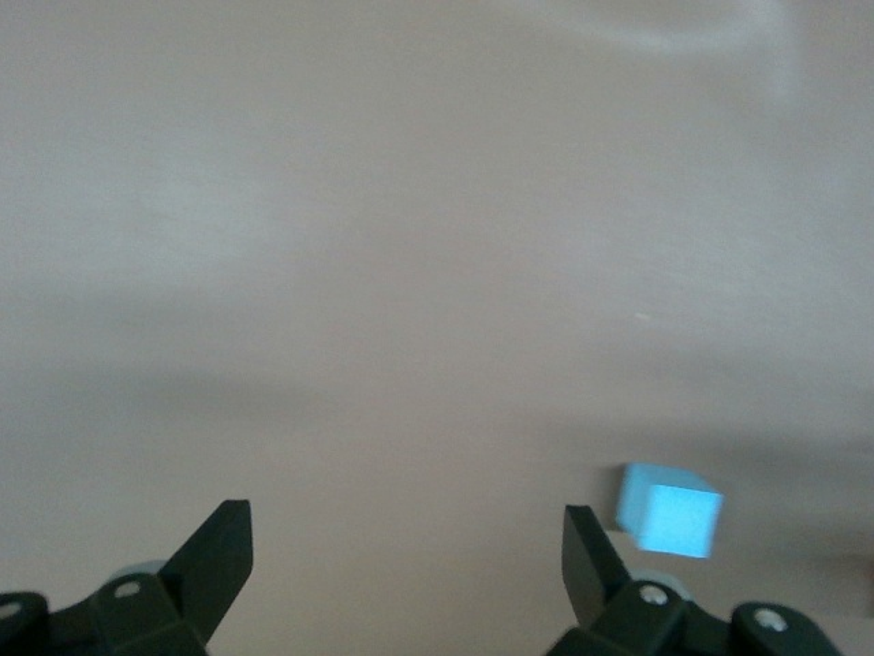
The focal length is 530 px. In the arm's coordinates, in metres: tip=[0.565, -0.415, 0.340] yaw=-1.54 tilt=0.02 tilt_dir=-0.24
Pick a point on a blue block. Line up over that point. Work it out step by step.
Blue block: pixel (669, 514)
Going straight down, the gripper lands at: (429, 376)
Gap right in the image: about 0.205 m
Gap up in the image: about -0.115 m
Image right, in the arm's axes = (cos(yaw), sin(yaw)) = (cos(-1.54), sin(-1.54)) = (0.031, -1.000)
Image up, in the arm's axes = (-sin(yaw), cos(yaw)) = (1.000, 0.031)
Move = gap right * image right + gap up * image up = 0.205 * (0.031, -1.000) + (-0.115) * (1.000, 0.031) = (-0.109, -0.209) m
Target = tip + move = (0.565, -0.415) + (-0.109, -0.209) = (0.456, -0.624) m
Length of the move = sqrt((-0.109)^2 + (-0.209)^2) = 0.236 m
Already lined up (within 0.02 m)? 0.236 >= 0.02, so no
